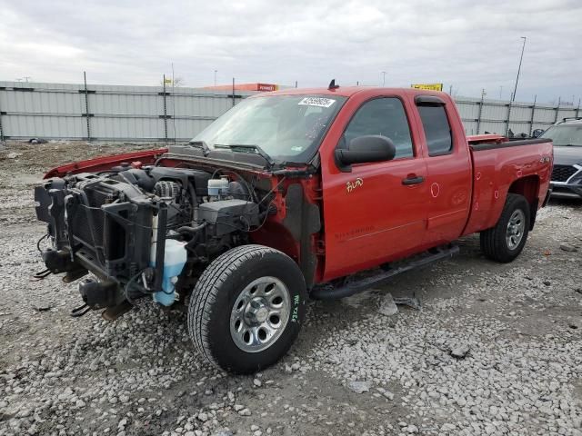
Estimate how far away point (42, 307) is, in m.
4.129
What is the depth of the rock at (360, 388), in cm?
308.6
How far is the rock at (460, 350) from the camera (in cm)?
352.0
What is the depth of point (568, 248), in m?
6.486
